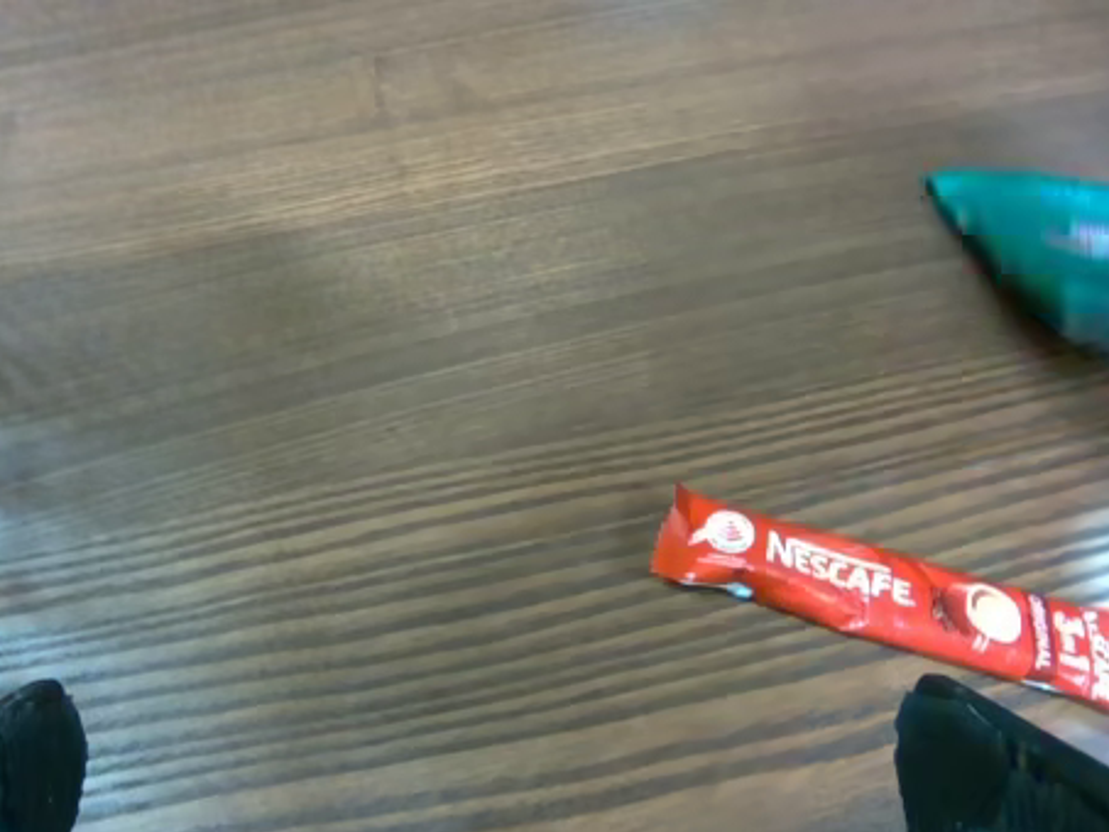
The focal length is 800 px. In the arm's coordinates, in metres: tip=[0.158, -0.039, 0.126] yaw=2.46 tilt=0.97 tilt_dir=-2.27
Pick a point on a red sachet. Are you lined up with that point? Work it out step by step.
Red sachet: pixel (870, 590)
Where the gripper would land if lowered vertically: (478, 814)
Offset right in the picture ≈ 0.120 m
Offset up in the picture ≈ 0.063 m
Picture right, in the arm's axes = (cos(yaw), sin(yaw)) = (cos(2.46), sin(2.46)) = (-0.777, 0.630)
Picture up, in the arm's axes = (-sin(yaw), cos(yaw)) = (-0.630, -0.777)
Move = offset right · picture right + offset up · picture up = 0.120 · (-0.777, 0.630) + 0.063 · (-0.630, -0.777) = (-0.133, 0.027) m
Goal = tip + move = (0.158, -0.039) + (-0.133, 0.027) = (0.025, -0.012) m
Distance to move = √((-0.133)² + 0.027²) = 0.136 m
Lined up (within 0.02 m)? 0.136 ≥ 0.02, so no
